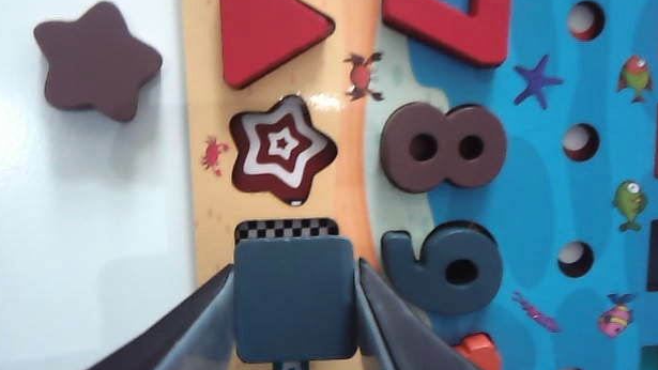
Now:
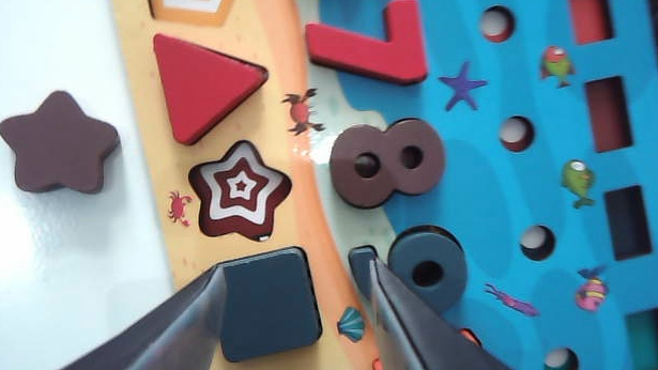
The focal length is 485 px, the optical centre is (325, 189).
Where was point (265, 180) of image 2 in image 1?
[309, 142]
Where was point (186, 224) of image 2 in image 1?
[219, 173]
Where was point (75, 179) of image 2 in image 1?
[108, 104]
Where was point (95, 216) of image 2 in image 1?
[121, 146]
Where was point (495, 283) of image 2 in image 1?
[524, 293]
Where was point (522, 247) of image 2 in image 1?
[559, 261]
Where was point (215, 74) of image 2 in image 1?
[280, 16]
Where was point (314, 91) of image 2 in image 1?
[379, 55]
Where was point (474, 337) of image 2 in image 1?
[491, 343]
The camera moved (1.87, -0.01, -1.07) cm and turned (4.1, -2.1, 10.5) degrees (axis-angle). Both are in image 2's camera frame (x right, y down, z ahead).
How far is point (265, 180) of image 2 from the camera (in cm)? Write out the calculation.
In image 1: (309, 142)
Lens distortion: small
Without the rotation = (309, 142) rotated by (-4.1, 2.1, -10.5) degrees = (322, 179)
Parallax in x = 322 − 265 = 57 px
Pixels from centre = 322 − 325 = -3 px
Depth = (focal length × move right − pixels from centre × move ahead) ÷ parallax = (485 × 1.87 − (-3) × (-1.07)) ÷ 57 = (906.95 − 3.21) ÷ 57 = 903.74 ÷ 57 = 15.9 cm
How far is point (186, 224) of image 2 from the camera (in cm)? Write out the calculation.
In image 1: (219, 173)
Lens distortion: small
Without the rotation = (219, 173) rotated by (-4.1, 2.1, -10.5) degrees = (239, 225)
Parallax in x = 239 − 186 = 53 px
Pixels from centre = 239 − 325 = -86 px
Depth = (focal length × move right − pixels from centre × move ahead) ÷ parallax = (485 × 1.87 − (-86) × (-1.07)) ÷ 53 = (906.95 − 92.02) ÷ 53 = 814.93 ÷ 53 = 15.4 cm
